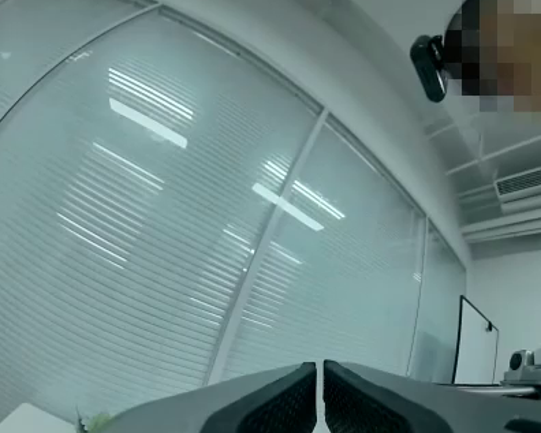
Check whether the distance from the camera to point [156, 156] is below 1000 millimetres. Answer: Yes.
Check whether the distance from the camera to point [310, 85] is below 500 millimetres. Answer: No.
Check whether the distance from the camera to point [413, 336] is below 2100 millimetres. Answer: Yes.
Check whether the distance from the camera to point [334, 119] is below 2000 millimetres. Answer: Yes.
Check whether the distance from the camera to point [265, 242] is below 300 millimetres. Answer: No.
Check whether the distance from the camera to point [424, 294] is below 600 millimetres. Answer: No.
